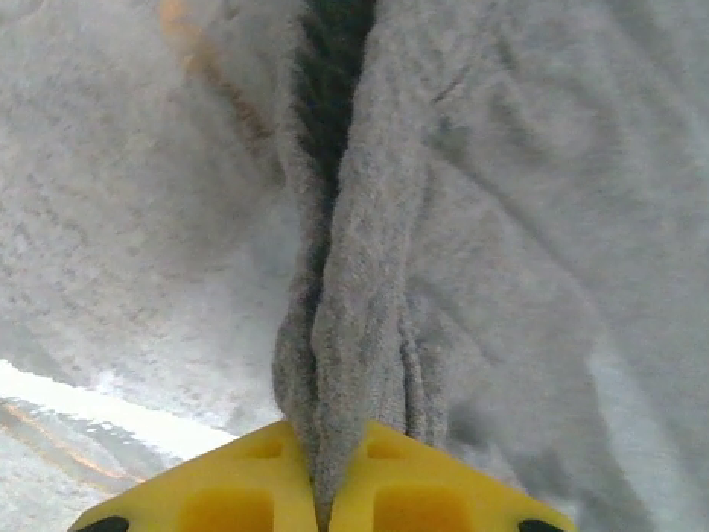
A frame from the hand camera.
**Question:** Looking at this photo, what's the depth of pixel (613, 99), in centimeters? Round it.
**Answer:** 23 cm.

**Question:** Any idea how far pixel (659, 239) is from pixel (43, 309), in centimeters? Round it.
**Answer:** 23 cm.

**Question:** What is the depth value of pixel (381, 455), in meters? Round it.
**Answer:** 0.08 m.

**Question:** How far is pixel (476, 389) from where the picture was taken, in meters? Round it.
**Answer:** 0.23 m.

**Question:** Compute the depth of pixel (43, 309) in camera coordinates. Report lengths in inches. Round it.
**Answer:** 6 in.

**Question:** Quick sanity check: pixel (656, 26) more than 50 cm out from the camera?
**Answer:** No.

